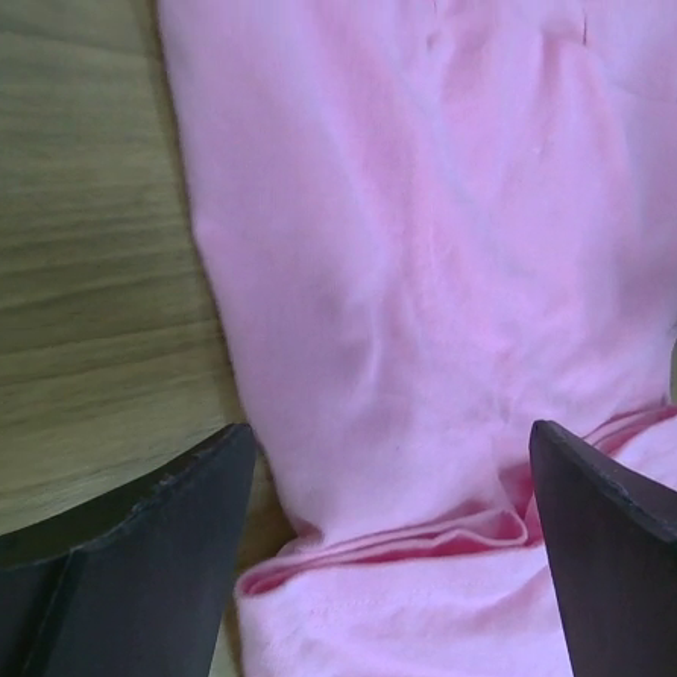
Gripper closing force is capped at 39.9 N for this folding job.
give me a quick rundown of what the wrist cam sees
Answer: A piece of pink fabric lies over a brownish wood-grain surface, covering most of the view. It has soft wrinkles and some folded edges near the bottom. Two dark gripper fingers poke in from the lower left and lower right.
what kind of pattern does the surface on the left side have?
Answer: wood grain streaks
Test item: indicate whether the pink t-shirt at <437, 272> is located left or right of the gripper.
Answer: Compared with the jaws, the pink t-shirt at <437, 272> is off to the right.
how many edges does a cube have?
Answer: 12
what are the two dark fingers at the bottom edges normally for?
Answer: gripping and holding objects
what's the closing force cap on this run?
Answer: 39.9 N
